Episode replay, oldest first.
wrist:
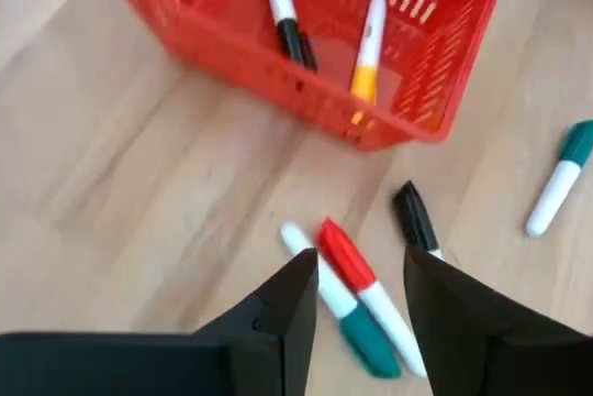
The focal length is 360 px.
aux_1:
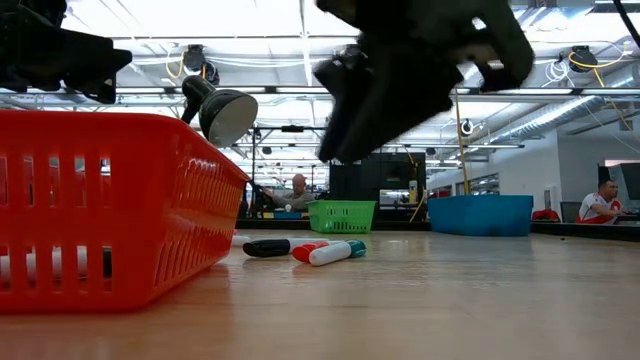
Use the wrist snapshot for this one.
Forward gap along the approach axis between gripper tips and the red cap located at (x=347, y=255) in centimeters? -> ~6 cm
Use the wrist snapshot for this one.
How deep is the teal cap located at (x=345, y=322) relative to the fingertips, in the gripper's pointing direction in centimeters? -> ~4 cm
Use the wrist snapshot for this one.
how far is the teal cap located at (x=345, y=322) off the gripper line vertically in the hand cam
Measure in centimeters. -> down by 6 cm
